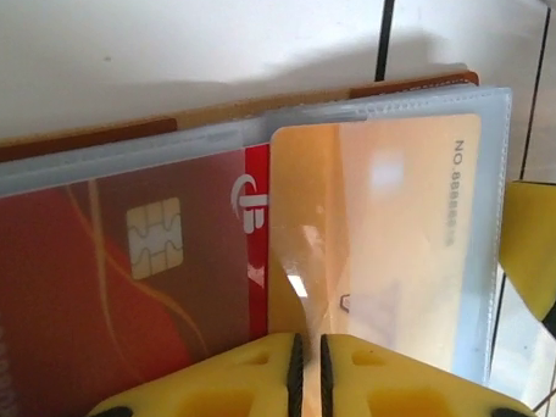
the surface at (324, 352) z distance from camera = 8.6cm
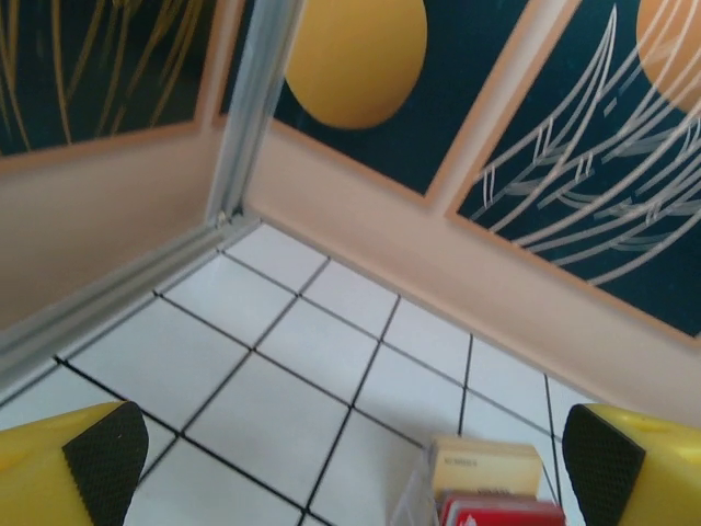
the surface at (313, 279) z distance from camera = 49.8cm
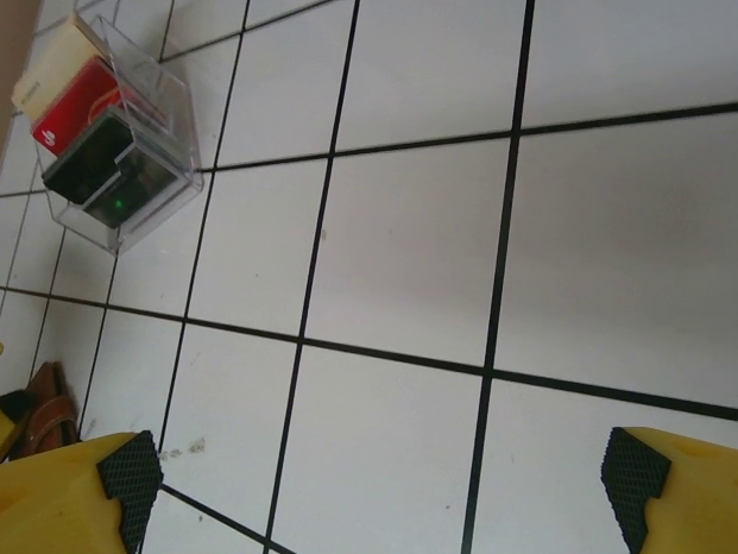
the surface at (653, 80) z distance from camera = 17.1cm
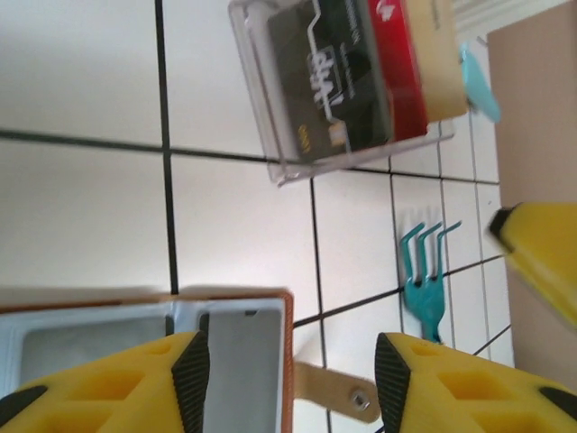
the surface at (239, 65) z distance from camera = 20.1cm
